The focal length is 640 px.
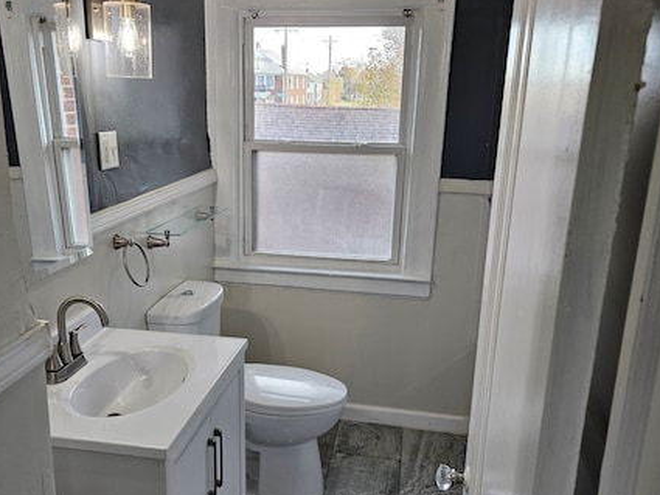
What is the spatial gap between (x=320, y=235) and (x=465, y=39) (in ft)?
3.27

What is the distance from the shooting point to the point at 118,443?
1.26 meters

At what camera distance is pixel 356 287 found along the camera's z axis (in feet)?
9.29

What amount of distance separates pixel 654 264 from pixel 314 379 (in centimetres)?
208

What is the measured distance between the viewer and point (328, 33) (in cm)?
263

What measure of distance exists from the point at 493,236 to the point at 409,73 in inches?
62.6

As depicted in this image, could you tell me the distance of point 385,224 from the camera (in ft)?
9.23

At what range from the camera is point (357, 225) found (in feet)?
9.30

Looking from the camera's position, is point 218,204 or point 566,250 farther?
point 218,204

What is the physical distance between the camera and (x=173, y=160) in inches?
94.3

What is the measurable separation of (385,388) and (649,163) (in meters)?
2.58

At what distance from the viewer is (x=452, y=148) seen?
2639 mm

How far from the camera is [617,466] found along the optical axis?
0.45 m

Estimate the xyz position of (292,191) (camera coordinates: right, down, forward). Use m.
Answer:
(-0.17, -0.25, 2.84)

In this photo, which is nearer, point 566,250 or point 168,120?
point 566,250

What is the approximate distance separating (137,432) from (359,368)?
1.71 m

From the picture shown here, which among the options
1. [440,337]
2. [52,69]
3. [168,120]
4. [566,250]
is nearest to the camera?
[566,250]

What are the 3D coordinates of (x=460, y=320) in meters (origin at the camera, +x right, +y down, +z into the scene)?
(0.56, 0.32, 2.79)

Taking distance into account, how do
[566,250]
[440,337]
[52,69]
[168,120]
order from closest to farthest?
[566,250] → [52,69] → [168,120] → [440,337]

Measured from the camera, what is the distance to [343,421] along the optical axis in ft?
9.76

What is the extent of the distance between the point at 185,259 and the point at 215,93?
733mm

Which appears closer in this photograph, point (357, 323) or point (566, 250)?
point (566, 250)

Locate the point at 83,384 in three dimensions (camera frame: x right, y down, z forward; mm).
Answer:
(-602, 333, 1527)
